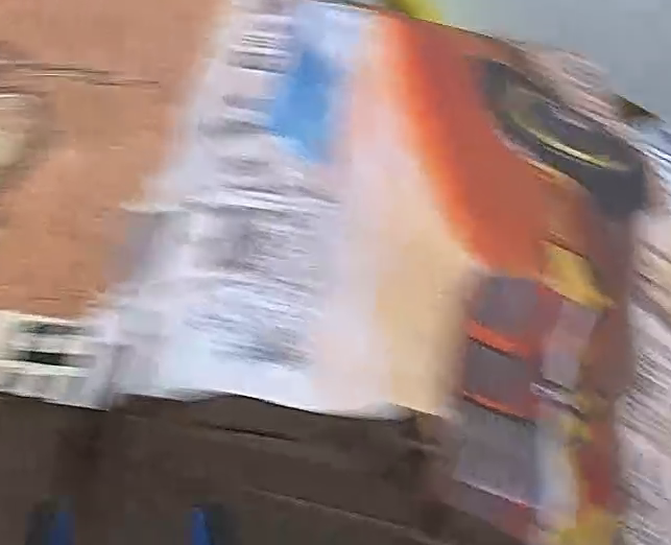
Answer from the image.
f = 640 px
What's the distance to the point at (142, 447) from the camera position?

approx. 8.4 inches

How far off is the point at (361, 45) from whoever took this picture?

approx. 19.3 inches

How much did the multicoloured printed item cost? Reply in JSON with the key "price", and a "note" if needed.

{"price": null, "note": "The photo doesn't show what it cost, so I can't tell."}

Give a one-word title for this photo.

Blur

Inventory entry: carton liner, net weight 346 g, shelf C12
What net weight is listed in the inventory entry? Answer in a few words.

346 g

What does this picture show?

It is a very blurry close-up of what looks like printed packaging in several colours, with a dark brown area along the bottom.

